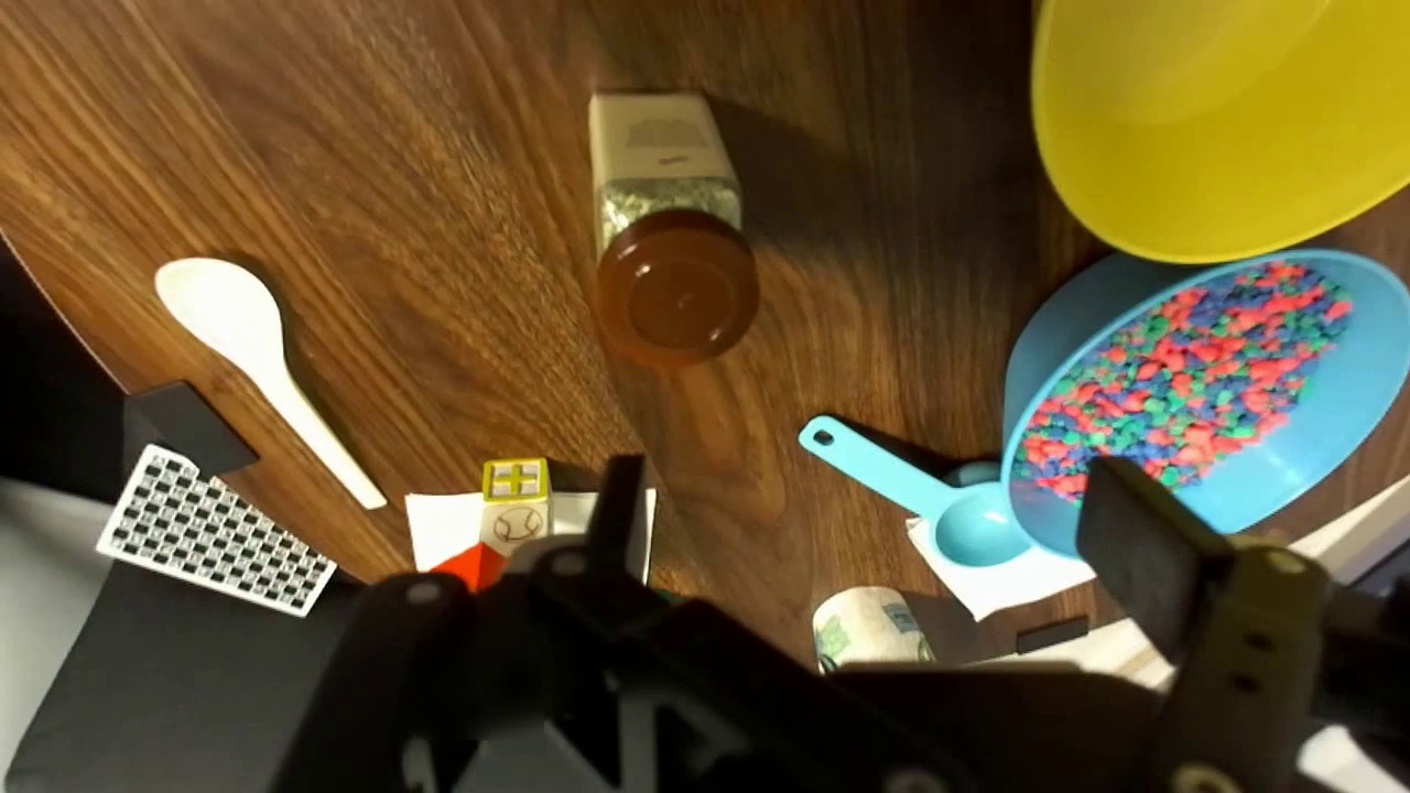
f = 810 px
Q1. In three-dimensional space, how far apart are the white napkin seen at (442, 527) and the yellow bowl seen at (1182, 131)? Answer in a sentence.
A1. My estimate is 14.7 in.

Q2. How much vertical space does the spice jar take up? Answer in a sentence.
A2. It stands 4.8 in high.

